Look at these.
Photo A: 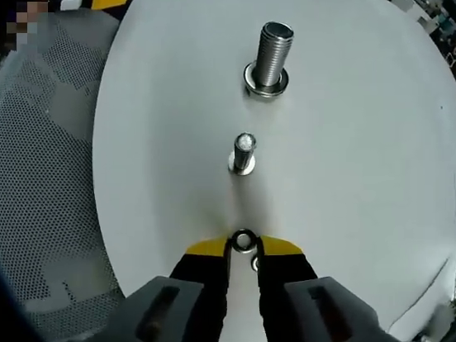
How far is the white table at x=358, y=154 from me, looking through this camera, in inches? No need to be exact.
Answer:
5
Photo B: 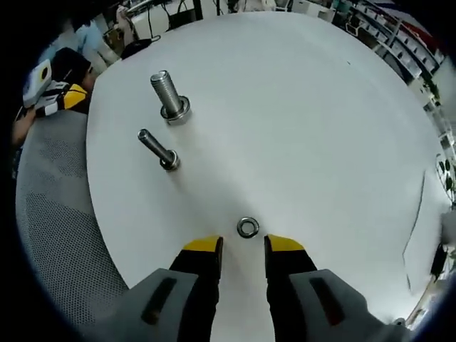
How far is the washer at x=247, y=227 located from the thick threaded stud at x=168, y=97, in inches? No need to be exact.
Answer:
6
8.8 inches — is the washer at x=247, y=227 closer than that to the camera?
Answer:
Yep.
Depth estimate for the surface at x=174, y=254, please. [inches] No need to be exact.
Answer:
5
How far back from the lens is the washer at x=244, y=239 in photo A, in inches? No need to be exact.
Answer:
5
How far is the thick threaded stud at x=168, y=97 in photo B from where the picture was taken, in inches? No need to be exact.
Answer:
5
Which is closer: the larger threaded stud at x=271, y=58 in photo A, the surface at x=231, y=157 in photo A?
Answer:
larger threaded stud at x=271, y=58 in photo A
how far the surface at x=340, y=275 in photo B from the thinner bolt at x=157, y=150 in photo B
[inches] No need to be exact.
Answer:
9
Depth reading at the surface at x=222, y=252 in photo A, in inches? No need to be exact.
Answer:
4
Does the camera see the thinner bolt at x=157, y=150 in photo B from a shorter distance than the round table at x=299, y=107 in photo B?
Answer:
Yep.
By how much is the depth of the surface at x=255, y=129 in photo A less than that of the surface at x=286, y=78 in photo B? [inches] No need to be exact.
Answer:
2
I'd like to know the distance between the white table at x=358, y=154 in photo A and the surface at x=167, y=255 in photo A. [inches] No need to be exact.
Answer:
8
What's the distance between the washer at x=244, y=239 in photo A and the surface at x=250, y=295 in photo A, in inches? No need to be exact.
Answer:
2
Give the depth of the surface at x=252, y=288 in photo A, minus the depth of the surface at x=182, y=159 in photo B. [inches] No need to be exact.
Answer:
-1
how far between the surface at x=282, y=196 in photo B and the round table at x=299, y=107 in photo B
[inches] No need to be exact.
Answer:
5
